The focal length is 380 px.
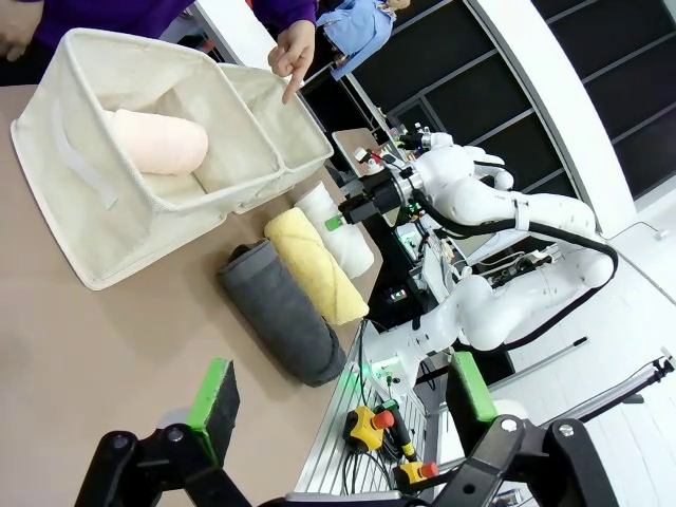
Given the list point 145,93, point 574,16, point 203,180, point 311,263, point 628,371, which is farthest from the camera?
point 574,16

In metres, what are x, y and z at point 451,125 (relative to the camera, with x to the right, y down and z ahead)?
(1.372, -1.615, 4.273)

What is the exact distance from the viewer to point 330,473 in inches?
27.16

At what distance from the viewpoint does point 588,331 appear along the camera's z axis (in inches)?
114.27

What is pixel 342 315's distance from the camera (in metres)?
0.638

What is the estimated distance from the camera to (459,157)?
30.36 inches

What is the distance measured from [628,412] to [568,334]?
3.814 ft

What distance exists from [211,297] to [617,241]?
468.3 cm

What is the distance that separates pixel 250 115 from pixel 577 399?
301.5cm

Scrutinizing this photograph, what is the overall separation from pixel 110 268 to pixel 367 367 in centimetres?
80.0

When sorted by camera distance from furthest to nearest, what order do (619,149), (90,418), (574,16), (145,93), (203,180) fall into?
(619,149) → (574,16) → (203,180) → (145,93) → (90,418)

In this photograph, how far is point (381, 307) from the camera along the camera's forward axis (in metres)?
2.824

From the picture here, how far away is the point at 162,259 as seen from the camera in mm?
422

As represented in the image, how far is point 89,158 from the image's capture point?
0.889ft

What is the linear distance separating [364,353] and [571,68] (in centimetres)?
434.7

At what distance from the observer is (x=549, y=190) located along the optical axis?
4.143m

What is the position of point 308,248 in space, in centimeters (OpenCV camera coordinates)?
(-4.6, -1.8, 62.3)

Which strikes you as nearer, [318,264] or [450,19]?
[318,264]

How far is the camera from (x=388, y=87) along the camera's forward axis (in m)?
4.336

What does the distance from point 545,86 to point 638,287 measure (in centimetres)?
243.8

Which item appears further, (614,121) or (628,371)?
(614,121)

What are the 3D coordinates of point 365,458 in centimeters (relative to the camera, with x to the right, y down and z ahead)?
(6.7, 45.9, 80.2)

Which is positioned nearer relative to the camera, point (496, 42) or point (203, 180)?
point (203, 180)
